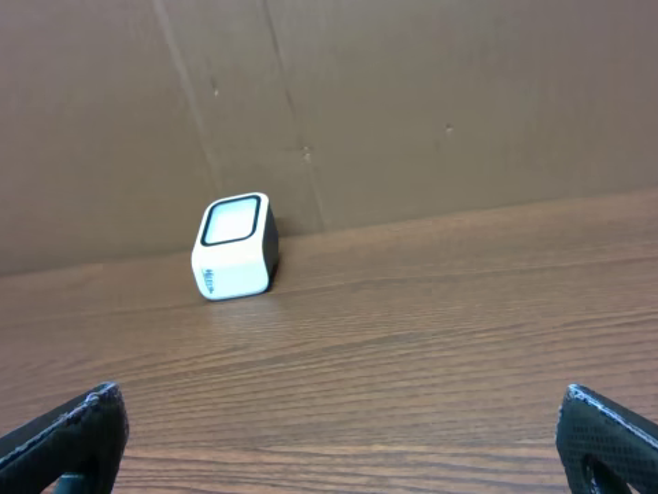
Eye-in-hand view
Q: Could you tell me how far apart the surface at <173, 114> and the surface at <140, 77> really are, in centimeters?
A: My estimate is 6 cm.
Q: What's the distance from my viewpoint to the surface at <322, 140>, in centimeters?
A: 61 cm, roughly.
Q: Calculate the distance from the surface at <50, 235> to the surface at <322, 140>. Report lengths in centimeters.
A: It's about 53 cm.
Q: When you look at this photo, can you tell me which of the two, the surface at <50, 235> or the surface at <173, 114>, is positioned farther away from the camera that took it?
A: That would be the surface at <50, 235>.
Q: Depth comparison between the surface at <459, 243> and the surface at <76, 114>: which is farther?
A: the surface at <76, 114>
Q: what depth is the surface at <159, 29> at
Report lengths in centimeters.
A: The depth is 59 cm.
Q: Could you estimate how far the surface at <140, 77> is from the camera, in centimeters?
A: I'd estimate 62 cm.
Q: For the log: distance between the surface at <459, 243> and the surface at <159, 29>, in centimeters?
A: Approximately 48 cm.
